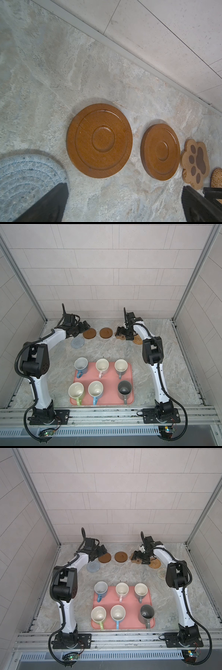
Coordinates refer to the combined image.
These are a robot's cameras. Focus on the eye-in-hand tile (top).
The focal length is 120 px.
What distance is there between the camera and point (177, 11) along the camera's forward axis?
0.662ft

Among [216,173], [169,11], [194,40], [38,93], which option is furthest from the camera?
[216,173]

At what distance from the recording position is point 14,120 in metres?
0.17

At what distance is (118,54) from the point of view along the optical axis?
0.26 meters

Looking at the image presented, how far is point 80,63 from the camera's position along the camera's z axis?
22.0cm

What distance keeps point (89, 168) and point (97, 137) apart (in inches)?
1.78

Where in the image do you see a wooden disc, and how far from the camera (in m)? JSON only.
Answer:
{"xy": [100, 140], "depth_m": 0.203}

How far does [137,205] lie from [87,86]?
21.7cm

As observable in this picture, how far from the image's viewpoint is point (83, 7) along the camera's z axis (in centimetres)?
24.0

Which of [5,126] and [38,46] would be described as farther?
[38,46]

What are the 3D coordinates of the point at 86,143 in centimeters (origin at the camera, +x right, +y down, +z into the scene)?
(-3.6, 4.6, 19.1)

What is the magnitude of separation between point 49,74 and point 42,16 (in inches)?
3.34

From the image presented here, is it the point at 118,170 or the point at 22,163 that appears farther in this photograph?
the point at 118,170

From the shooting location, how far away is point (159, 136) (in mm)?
254

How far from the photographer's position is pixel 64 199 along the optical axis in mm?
90

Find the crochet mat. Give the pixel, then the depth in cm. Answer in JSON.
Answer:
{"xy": [7, 184], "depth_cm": 15.5}

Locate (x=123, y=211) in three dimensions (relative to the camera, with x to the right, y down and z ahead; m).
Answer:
(0.022, 0.160, 0.203)

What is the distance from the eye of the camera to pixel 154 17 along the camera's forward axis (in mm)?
221

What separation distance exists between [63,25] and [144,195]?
0.31m
